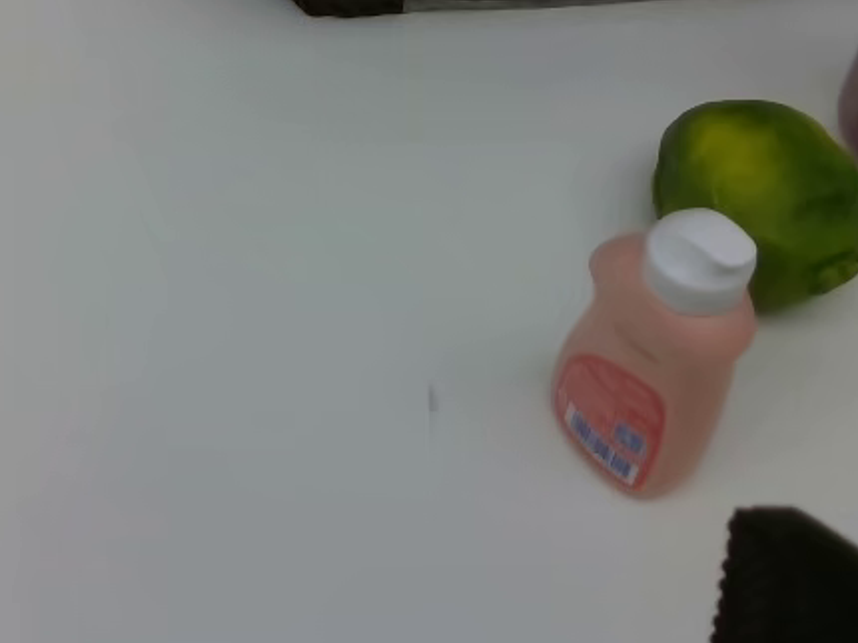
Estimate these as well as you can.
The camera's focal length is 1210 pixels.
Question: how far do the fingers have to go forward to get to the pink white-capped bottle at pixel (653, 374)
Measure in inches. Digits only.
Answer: 7.9

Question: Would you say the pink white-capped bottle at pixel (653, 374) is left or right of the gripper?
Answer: right

